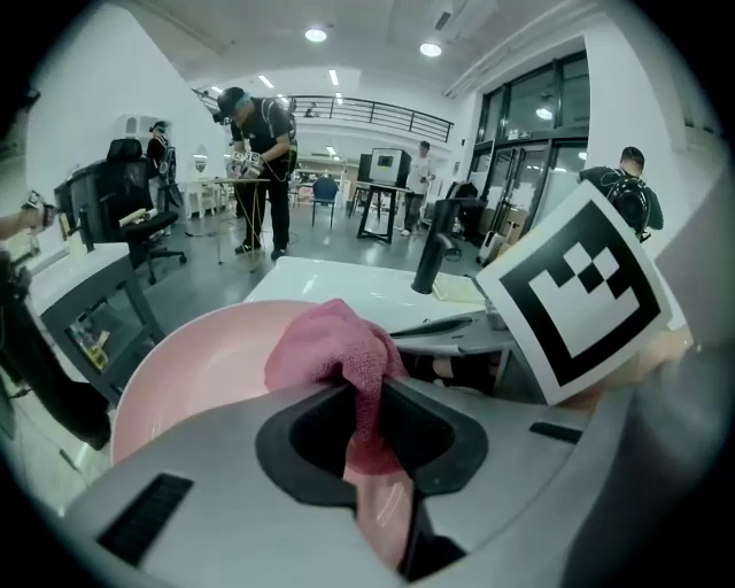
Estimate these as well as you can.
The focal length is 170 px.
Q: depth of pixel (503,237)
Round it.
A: 7 feet
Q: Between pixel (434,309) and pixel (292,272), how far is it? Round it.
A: 1 foot
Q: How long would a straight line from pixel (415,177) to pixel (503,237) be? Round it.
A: 6 feet
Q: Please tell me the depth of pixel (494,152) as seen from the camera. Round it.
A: 10 feet
